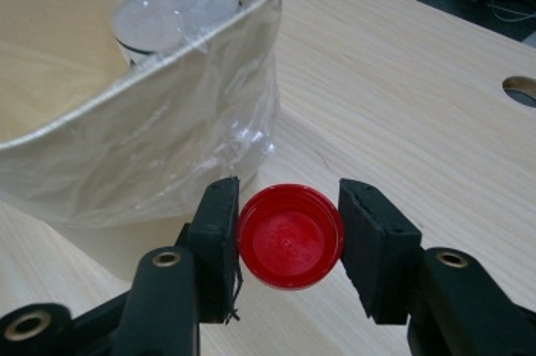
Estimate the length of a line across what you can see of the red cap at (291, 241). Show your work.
Real span ≈ 2.8 cm
Endpoints: (291, 184), (291, 288)
Apparent span = 288 − 184 = 104 px
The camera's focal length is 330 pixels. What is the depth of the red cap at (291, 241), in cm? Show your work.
Depth = focal length × real span ÷ apparent span = 330 × 2.8 ÷ 104 = 8.9 cm
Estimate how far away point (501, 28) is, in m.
1.506
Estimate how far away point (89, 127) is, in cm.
10.9
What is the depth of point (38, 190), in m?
0.114
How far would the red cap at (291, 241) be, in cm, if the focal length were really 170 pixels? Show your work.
Depth = focal length × real span ÷ apparent span = 170 × 2.8 ÷ 104 = 4.6 cm
